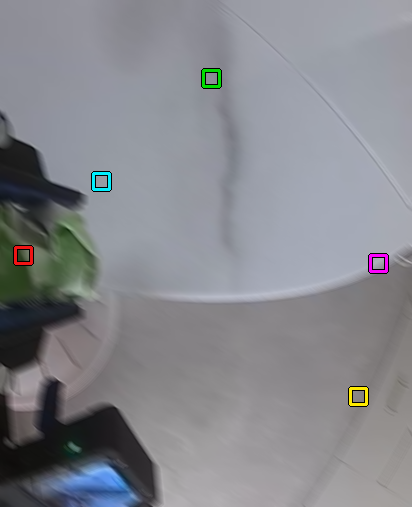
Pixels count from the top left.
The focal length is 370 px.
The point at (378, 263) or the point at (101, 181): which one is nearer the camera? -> point at (101, 181)
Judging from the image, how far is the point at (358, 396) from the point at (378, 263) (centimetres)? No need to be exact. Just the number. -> 159
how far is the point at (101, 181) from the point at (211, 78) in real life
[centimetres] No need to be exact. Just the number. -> 11
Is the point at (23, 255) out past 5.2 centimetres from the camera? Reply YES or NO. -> YES.
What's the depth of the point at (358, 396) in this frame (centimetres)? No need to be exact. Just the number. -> 165
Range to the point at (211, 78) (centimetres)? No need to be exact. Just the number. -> 23
